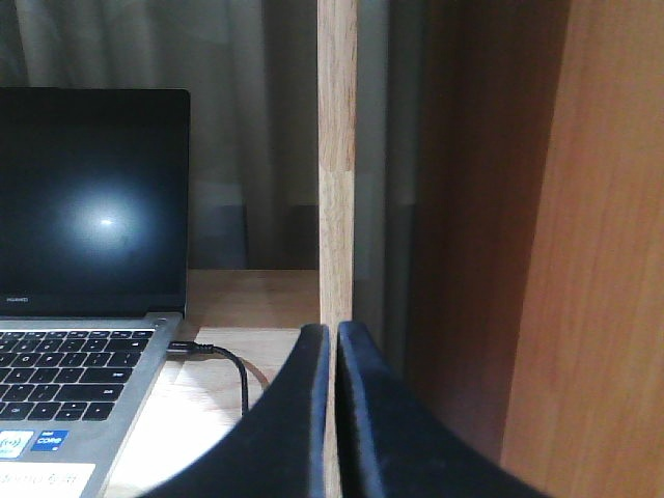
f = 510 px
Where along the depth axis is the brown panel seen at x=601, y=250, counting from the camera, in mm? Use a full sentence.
Relative to the camera, the brown panel seen at x=601, y=250 sits at a depth of 285 mm.
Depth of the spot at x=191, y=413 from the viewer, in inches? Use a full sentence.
The spot at x=191, y=413 appears at a camera distance of 14.7 in.
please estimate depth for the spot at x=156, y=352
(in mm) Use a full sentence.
The range from the camera to the spot at x=156, y=352 is 423 mm.
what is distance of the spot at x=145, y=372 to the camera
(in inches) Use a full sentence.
In camera coordinates, the spot at x=145, y=372 has a depth of 15.7 in.
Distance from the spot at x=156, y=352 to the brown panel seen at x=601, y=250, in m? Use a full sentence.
The real-world distance between the brown panel seen at x=601, y=250 and the spot at x=156, y=352 is approximately 0.335 m.
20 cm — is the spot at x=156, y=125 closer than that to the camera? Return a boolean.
false
